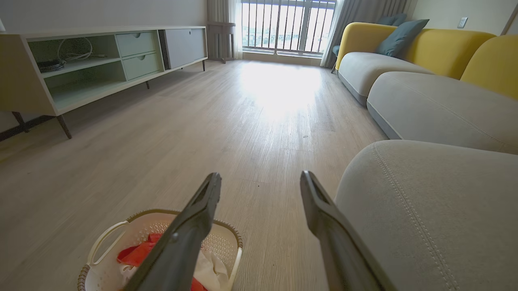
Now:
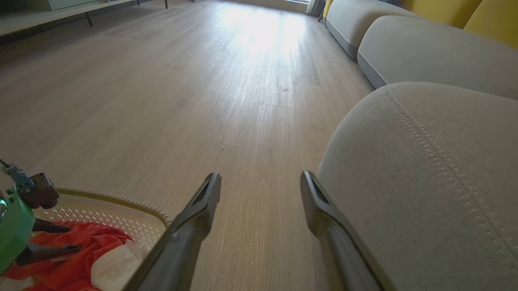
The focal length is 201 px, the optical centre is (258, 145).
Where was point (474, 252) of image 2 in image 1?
[406, 231]
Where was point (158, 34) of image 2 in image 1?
[199, 93]
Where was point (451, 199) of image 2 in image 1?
[398, 207]
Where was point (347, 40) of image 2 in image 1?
[357, 91]
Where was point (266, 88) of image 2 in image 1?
[289, 136]
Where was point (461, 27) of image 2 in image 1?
[458, 78]
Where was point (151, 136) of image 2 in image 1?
[205, 176]
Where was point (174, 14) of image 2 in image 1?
[210, 75]
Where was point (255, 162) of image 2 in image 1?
[285, 196]
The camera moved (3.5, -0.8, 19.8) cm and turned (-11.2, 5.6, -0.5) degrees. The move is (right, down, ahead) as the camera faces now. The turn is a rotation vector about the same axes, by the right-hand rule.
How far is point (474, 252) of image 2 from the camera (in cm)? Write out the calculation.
Same point in image 1: (406, 231)
Lens distortion: too large to triangulate
Depth by eye: about 13.6 cm
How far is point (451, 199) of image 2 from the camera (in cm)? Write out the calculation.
Same point in image 1: (398, 207)
Lens distortion: too large to triangulate
Depth by eye: about 16.4 cm
